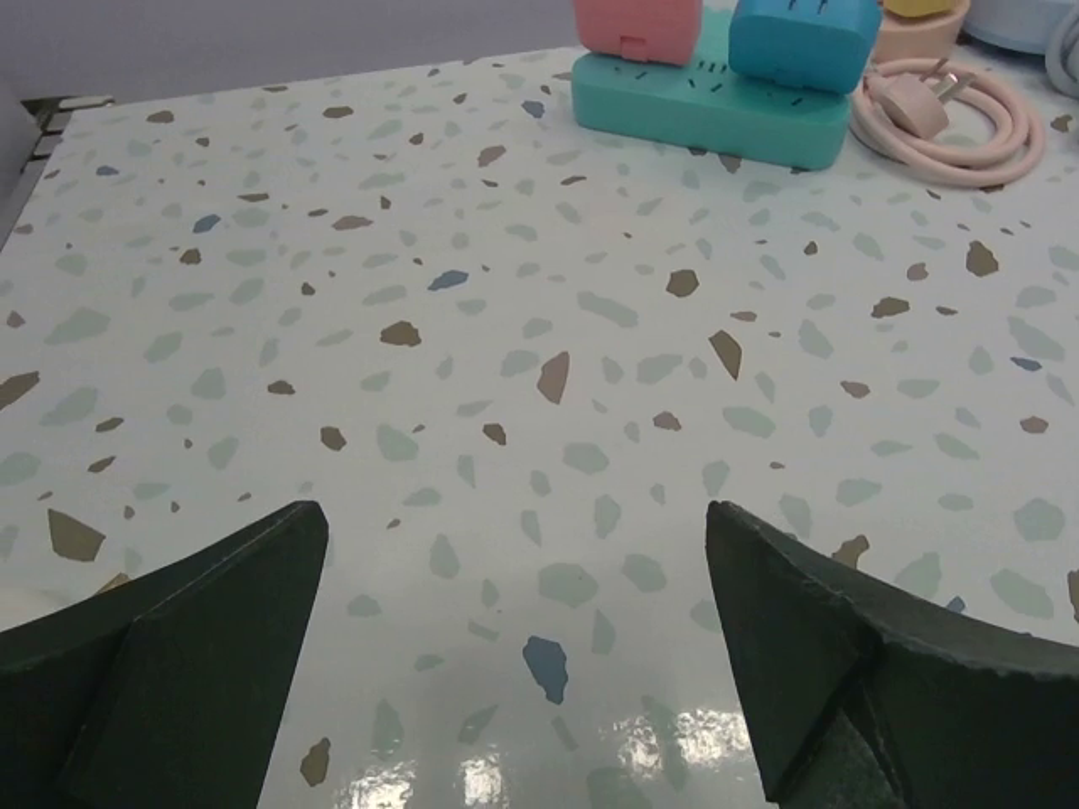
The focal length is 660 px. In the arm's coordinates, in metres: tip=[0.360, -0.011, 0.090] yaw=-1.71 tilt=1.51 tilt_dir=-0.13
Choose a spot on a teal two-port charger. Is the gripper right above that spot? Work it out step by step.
Teal two-port charger: at (698, 105)
Where the gripper would land: (544, 639)
Gap right in the picture ≈ 0.083 m
Gap up in the picture ≈ 0.266 m
Picture right, in the arm's axes = (cos(yaw), sin(yaw)) = (cos(-1.71), sin(-1.71)) = (-0.139, -0.990)
Picture up, in the arm's axes = (-sin(yaw), cos(yaw)) = (0.990, -0.139)
Move = gap right × picture right + gap up × picture up = 0.083 × (-0.139, -0.990) + 0.266 × (0.990, -0.139) = (0.252, -0.119) m
Goal = tip + move = (0.360, -0.011) + (0.252, -0.119) = (0.612, -0.130) m
Length of the move = √(0.252² + (-0.119)²) = 0.279 m
Lined up (within 0.02 m)? 0.279 ≥ 0.02, so no
